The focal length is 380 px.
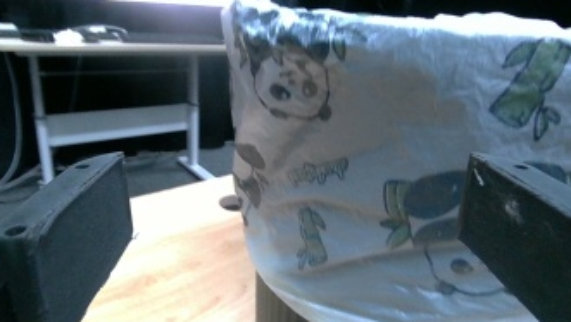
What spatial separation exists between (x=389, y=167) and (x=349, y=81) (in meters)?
0.040

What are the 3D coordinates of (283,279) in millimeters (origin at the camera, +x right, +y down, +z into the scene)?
(-2, 69, 221)

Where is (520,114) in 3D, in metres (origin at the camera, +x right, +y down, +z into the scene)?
(0.086, -0.017, 0.143)

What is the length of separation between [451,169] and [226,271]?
31.3 centimetres

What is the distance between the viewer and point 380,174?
165 millimetres

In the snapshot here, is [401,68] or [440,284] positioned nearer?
[401,68]

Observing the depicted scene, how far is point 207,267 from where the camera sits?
1.350 feet

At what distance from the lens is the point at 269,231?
0.227m

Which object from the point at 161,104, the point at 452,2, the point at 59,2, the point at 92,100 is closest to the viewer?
the point at 452,2

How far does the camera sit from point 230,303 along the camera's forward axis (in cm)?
36.6

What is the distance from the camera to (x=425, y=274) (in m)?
0.173

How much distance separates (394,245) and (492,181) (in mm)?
92

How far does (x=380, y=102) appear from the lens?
0.153m

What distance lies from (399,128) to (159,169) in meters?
2.036

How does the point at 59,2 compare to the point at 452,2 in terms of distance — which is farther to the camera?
the point at 59,2

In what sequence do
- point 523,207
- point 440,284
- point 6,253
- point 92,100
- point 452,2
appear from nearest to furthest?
point 6,253, point 523,207, point 440,284, point 452,2, point 92,100

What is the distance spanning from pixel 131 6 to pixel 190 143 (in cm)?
76.5

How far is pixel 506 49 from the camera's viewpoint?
141mm

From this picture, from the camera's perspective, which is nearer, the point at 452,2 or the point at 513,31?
the point at 513,31

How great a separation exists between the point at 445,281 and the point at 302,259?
2.77 inches

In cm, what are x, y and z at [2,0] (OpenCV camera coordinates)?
(-118.2, -67.0, 144.9)

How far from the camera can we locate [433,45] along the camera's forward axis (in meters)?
0.139

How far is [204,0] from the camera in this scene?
68.86 inches
